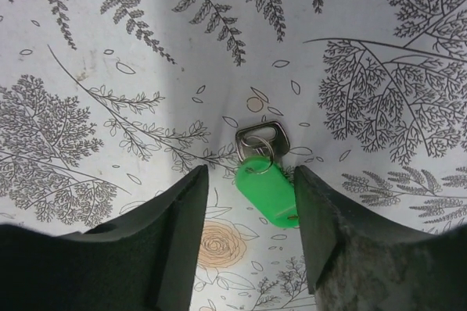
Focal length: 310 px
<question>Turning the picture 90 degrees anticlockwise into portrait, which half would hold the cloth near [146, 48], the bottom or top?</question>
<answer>bottom</answer>
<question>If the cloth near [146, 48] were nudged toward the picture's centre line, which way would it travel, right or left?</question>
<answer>right</answer>
